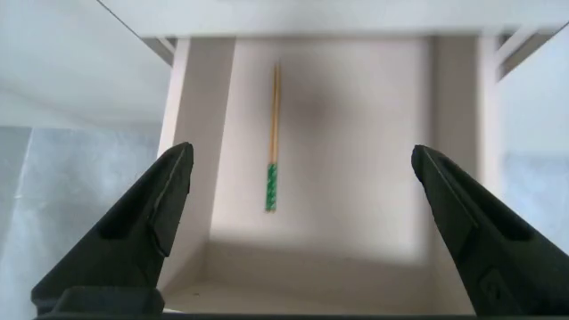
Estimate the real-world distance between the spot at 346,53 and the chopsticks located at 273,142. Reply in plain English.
Approximately 6.6 in.
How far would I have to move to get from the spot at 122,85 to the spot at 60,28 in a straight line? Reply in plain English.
About 5.0 in apart.
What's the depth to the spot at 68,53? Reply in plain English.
The spot at 68,53 sits about 12.9 in away.
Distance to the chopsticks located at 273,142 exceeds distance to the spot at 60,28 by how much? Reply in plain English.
5.7 in farther.
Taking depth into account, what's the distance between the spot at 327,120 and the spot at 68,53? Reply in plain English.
12.9 in
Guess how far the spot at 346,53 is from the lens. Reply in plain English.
The depth is 16.7 in.
